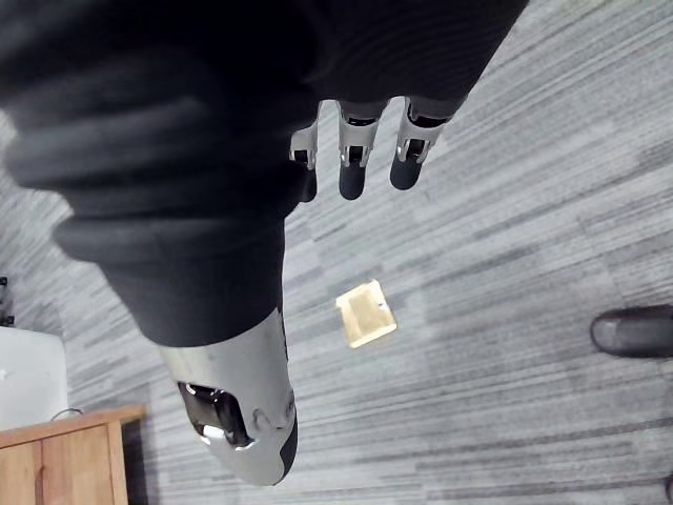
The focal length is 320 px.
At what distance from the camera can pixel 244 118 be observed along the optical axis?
0.046 m

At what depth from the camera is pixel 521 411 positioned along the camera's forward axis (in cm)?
54.2

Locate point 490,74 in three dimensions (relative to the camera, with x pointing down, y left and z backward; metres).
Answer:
(-0.380, -0.323, -0.634)

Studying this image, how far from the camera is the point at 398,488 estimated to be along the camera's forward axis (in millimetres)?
615

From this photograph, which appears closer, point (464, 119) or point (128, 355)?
point (464, 119)

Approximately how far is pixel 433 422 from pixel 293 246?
1.625ft

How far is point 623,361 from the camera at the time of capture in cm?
49.0

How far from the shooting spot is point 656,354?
45.5 centimetres

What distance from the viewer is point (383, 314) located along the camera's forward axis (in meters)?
0.664

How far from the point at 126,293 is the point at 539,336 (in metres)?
0.632

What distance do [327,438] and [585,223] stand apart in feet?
2.118

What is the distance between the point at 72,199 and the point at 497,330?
0.634 m

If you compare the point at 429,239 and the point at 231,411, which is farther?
the point at 429,239

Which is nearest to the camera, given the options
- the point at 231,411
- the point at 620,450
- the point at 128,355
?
the point at 231,411

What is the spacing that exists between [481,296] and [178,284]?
612mm

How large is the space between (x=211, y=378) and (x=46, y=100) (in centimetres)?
6.2

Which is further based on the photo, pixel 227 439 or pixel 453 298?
pixel 453 298

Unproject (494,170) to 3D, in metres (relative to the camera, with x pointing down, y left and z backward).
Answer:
(-0.178, -0.315, -0.604)

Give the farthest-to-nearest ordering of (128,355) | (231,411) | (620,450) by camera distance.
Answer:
(128,355) > (620,450) > (231,411)

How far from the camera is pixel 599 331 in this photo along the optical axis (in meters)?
0.493

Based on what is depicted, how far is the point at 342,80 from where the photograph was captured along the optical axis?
6.4 centimetres

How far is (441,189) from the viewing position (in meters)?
0.646

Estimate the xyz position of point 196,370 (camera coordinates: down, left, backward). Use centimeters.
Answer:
(2.6, 3.2, -7.7)
